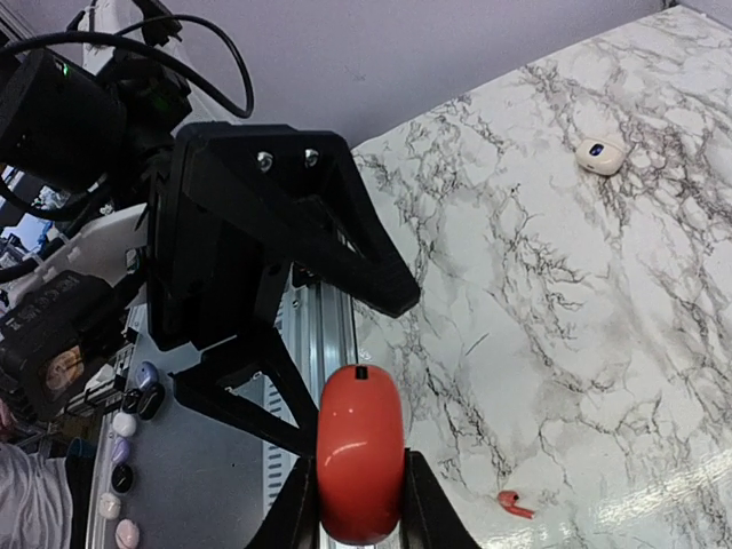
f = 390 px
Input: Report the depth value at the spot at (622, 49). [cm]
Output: 43.6 centimetres.
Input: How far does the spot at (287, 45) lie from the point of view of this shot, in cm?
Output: 55.5 centimetres.
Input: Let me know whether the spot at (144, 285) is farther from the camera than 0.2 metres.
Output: No.
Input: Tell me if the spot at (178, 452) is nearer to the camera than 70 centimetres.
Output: Yes.
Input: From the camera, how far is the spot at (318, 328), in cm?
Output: 45.7 centimetres.
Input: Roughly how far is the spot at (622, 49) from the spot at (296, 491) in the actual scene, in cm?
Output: 67.0 centimetres.
